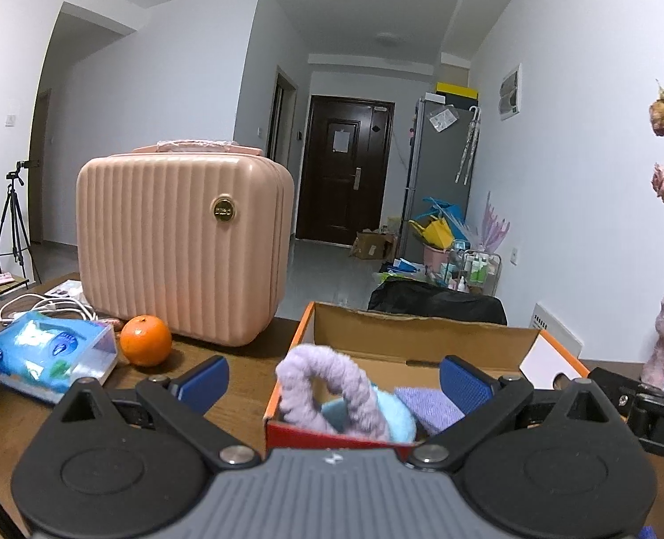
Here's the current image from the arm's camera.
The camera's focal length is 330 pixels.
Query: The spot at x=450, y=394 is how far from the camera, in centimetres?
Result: The camera is 12.6 cm from the spot at x=450, y=394.
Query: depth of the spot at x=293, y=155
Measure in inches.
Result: About 157.6 in.
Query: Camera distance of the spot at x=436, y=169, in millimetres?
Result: Approximately 2650 mm.
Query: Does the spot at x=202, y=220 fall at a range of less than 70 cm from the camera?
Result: Yes
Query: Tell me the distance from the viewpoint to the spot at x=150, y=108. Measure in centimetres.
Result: It's 236.3 cm away.
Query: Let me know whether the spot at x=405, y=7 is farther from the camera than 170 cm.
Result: Yes
